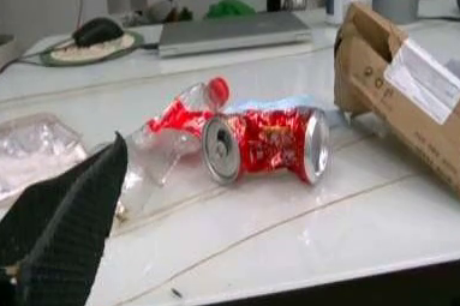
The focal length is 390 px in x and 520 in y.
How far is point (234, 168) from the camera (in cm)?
39.2
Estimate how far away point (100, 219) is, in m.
0.10
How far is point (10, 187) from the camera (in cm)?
40.9
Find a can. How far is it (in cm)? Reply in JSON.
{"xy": [255, 141], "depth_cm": 39.9}
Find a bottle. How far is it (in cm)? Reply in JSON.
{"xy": [169, 137], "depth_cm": 42.1}
